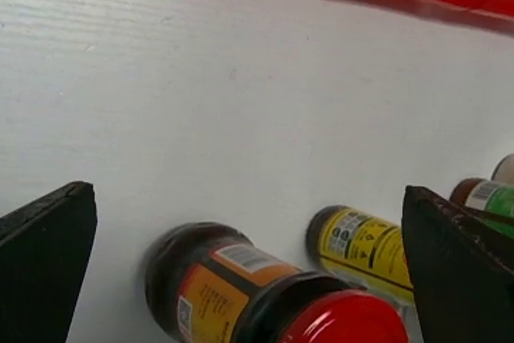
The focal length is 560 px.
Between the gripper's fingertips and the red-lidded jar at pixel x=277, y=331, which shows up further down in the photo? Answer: The red-lidded jar at pixel x=277, y=331.
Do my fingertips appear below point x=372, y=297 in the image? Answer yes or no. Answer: No.
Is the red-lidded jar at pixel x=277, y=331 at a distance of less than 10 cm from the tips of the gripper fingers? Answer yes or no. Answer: Yes.
